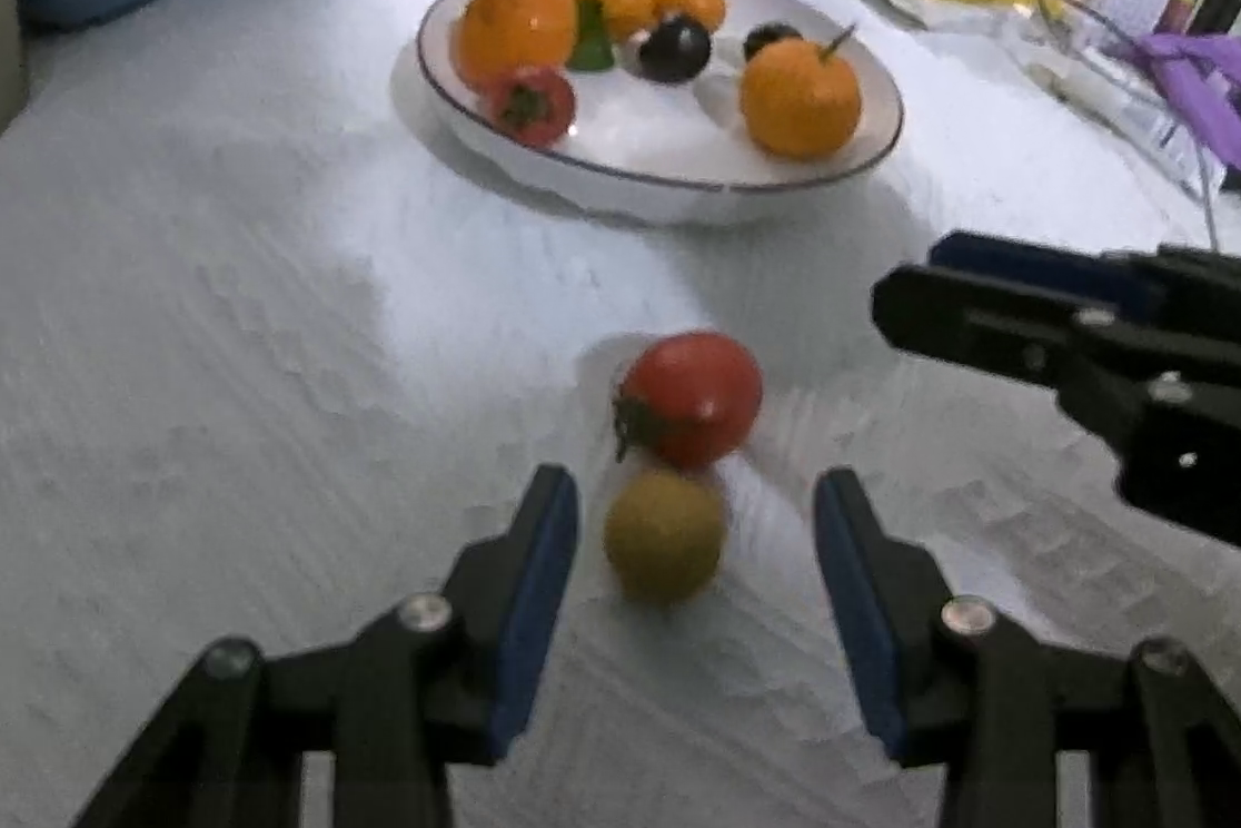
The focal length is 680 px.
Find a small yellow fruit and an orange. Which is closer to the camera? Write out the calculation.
Small yellow fruit: at (666, 524), depth ~ 12.4 cm
Orange: at (802, 92), depth ~ 21.5 cm
Compare the depths: 12.4 < 21.5
Answer: small yellow fruit
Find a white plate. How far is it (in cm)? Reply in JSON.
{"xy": [647, 153], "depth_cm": 22.3}
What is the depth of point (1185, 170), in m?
0.319
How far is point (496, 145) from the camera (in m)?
0.178
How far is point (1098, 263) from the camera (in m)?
0.141
